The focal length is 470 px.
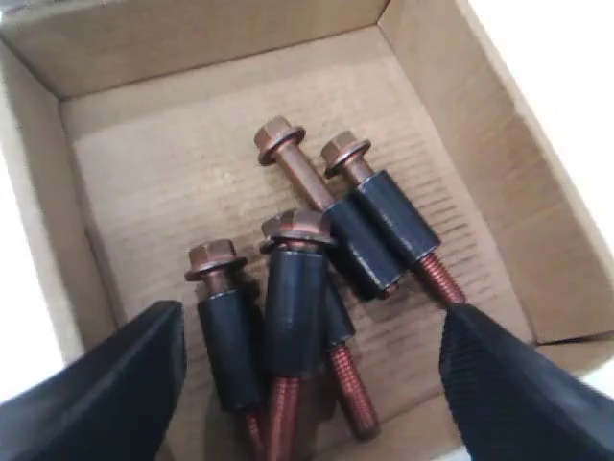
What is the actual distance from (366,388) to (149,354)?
9.1 cm

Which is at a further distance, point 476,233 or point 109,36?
point 476,233

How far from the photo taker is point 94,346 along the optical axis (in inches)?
3.60

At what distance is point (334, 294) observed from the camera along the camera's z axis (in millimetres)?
163

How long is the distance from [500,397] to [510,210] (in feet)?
0.297

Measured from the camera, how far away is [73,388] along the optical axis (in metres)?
0.080

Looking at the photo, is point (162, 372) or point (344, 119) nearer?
point (162, 372)

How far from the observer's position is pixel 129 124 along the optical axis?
18.4 centimetres

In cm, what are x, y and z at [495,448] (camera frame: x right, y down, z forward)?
(3.8, 4.8, 9.6)

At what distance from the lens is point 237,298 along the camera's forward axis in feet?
0.507

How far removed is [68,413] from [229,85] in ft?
0.480

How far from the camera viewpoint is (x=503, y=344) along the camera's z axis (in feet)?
0.322

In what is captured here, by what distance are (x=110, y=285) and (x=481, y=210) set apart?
0.459 ft

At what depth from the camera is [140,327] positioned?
103 millimetres

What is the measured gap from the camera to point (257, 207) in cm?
18.2

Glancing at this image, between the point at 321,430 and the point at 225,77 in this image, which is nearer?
the point at 321,430

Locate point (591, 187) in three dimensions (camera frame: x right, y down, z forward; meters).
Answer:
(0.127, -0.010, 0.214)
